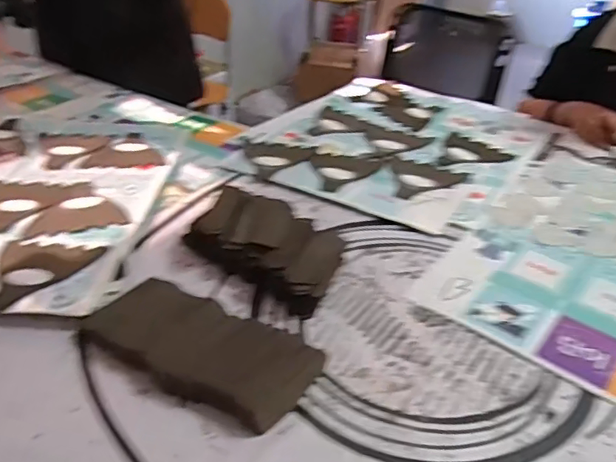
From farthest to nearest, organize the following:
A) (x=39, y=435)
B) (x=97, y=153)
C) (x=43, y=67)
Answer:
(x=43, y=67) → (x=97, y=153) → (x=39, y=435)

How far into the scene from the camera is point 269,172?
0.875m

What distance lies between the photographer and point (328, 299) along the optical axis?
0.642 metres

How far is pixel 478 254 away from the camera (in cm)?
71.6

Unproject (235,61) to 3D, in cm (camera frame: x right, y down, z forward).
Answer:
(-35.1, -82.4, 272.8)

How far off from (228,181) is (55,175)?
0.262 meters

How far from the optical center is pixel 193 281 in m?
0.663

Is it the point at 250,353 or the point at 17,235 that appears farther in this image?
the point at 17,235

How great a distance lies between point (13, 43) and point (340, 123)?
86.3 centimetres

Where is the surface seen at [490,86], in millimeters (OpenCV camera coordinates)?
(558, -442, 1713)

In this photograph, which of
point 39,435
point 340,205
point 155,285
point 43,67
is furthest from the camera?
point 43,67

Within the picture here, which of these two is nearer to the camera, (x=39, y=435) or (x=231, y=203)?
(x=39, y=435)

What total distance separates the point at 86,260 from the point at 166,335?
193 mm

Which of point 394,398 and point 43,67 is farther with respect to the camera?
point 43,67

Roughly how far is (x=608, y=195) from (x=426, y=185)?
0.273 meters

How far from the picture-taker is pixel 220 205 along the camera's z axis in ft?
2.327

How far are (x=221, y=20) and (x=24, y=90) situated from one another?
0.960 metres

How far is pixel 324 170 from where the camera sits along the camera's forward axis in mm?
890

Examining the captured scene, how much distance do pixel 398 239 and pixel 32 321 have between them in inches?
17.72

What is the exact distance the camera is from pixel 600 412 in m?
0.521

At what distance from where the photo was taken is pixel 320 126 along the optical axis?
1.020 m

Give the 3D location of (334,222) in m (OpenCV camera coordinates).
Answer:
(0.037, -0.011, 0.781)

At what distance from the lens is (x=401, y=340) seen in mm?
589
